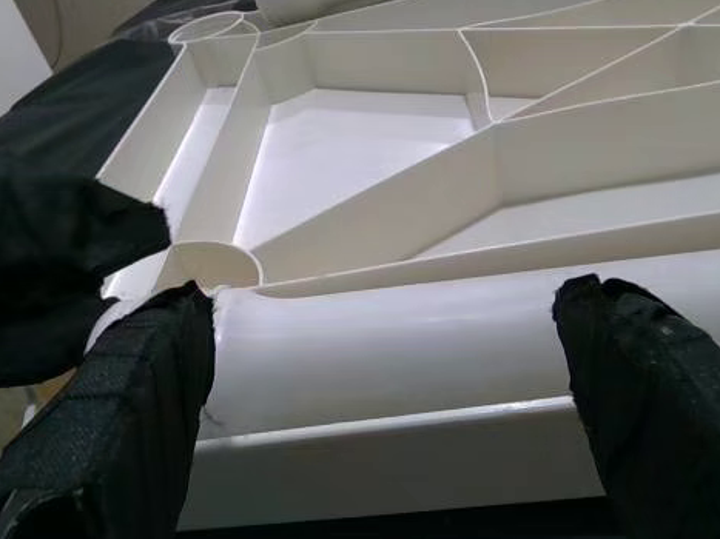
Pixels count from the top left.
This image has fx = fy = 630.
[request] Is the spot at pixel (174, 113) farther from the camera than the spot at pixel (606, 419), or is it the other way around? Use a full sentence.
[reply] From the camera's viewpoint, the farther of the spot at pixel (174, 113) and the spot at pixel (606, 419) is the spot at pixel (174, 113).
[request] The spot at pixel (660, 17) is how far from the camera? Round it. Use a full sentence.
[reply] The camera is separated from the spot at pixel (660, 17) by 30 centimetres.
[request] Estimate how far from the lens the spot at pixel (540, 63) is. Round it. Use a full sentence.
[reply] The distance from the camera to the spot at pixel (540, 63) is 29 centimetres.
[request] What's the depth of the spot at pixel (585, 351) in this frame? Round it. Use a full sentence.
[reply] Relative to the camera, the spot at pixel (585, 351) sits at a depth of 10 centimetres.
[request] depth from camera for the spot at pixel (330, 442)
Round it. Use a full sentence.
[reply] The spot at pixel (330, 442) lies at roughly 14 centimetres from the camera.
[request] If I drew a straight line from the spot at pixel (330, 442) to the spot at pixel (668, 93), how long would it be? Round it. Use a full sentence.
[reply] Measured point to point, the spot at pixel (330, 442) and the spot at pixel (668, 93) are 17 centimetres apart.
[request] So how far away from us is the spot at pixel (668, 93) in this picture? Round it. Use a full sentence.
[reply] The camera sees the spot at pixel (668, 93) at a depth of 22 centimetres.
